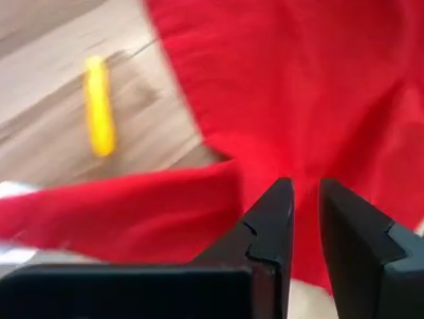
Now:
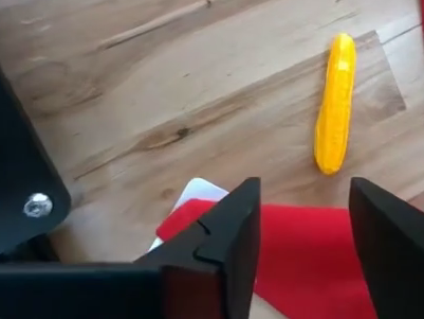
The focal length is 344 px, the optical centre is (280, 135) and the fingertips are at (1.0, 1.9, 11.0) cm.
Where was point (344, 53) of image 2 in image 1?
[95, 71]
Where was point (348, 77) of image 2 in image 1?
[102, 87]
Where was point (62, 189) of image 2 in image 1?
out of view
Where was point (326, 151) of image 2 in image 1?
[97, 141]
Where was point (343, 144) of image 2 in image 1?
[111, 135]
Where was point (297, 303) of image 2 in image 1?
[105, 248]
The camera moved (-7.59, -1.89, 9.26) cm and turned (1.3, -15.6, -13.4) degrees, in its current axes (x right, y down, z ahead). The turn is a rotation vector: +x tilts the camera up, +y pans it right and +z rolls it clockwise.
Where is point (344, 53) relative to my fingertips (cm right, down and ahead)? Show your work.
Same point in image 1: (95, 71)
Lens distortion: small
Without the rotation = (95, 71) rotated by (-1.3, 15.6, 13.4) degrees = (219, 58)
Parallax in x = 219 - 344 = -125 px
Pixels from centre = 219 - 280 = -61 px
Depth = (focal length · move right - pixels from centre · move ahead) / parallax = (344 · (-7.59) - (-61) · 9.26) / (-125) = (-2610.96 - (-564.86)) / (-125) = -2046.1 / (-125) = 16.4 cm
Right of the camera = (x - centre x) · depth / focal length = (344 - 280) · 16.4 / 344 = 3.1 cm
Down from the camera = (y - centre y) · depth / focal length = (53 - 135) · 16.4 / 344 = -3.9 cm
Offset = (right, down, depth) - fingertips = (3.1, -3.9, 16.4) - (1.0, 1.9, 11.0) = (2.1, -5.8, 5.4) cm
Between the fingers? no
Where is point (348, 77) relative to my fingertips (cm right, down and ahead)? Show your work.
Same point in image 1: (102, 87)
Lens distortion: small
Without the rotation = (102, 87) rotated by (-1.3, 15.6, 13.4) degrees = (221, 73)
Parallax in x = 221 - 348 = -127 px
Pixels from centre = 221 - 280 = -59 px
Depth = (focal length · move right - pixels from centre · move ahead) / parallax = (344 · (-7.59) - (-59) · 9.26) / (-127) = (-2610.96 - (-546.34)) / (-127) = -2064.62 / (-127) = 16.3 cm
Right of the camera = (x - centre x) · depth / focal length = (348 - 280) · 16.3 / 344 = 3.2 cm
Down from the camera = (y - centre y) · depth / focal length = (77 - 135) · 16.3 / 344 = -2.7 cm
Offset = (right, down, depth) - fingertips = (3.2, -2.7, 16.3) - (1.0, 1.9, 11.0) = (2.2, -4.6, 5.3) cm
Between the fingers? no
